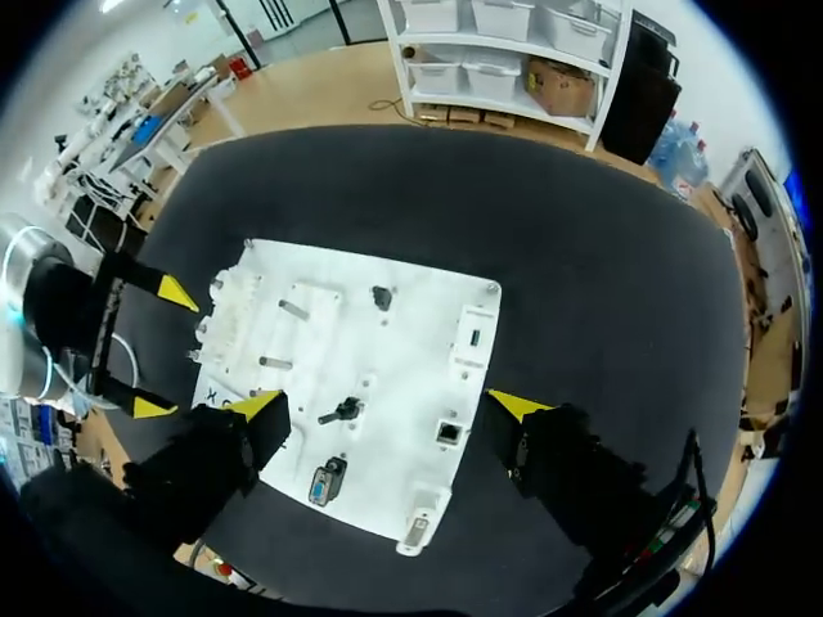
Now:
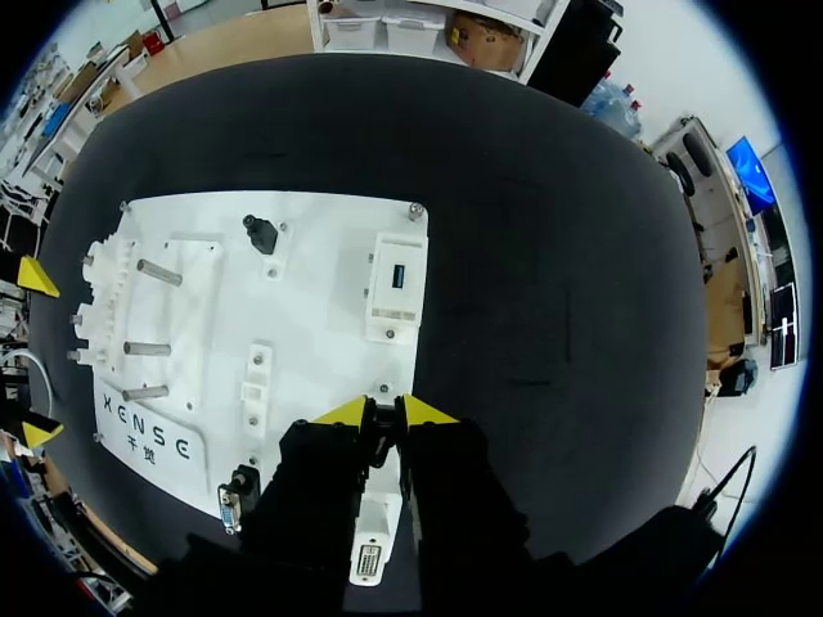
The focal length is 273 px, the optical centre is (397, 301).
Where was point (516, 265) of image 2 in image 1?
[564, 332]
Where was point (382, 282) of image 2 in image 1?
[463, 340]
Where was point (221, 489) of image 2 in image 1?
[319, 470]
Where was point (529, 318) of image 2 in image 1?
[568, 374]
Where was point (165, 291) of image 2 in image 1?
[292, 322]
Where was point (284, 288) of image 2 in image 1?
[391, 336]
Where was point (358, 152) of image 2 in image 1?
[451, 233]
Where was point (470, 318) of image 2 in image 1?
[523, 370]
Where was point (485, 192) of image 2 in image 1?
[546, 271]
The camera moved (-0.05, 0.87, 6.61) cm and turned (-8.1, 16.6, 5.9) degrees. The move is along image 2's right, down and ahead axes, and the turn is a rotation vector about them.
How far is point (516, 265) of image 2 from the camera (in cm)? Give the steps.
Same point in image 1: (564, 332)
Lens distortion: too large to triangulate
Depth: about 17.8 cm
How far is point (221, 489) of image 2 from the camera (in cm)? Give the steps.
Same point in image 1: (319, 470)
Lens distortion: too large to triangulate
Depth: about 9.7 cm
